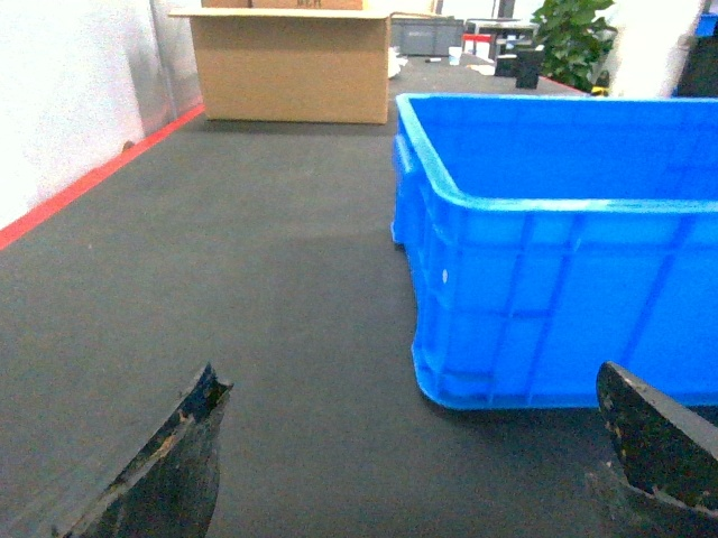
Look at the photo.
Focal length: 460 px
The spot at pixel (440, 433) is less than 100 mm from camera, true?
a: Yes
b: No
b
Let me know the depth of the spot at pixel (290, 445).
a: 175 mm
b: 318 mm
b
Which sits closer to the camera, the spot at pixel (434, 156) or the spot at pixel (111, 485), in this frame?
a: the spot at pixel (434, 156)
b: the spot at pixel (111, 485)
b
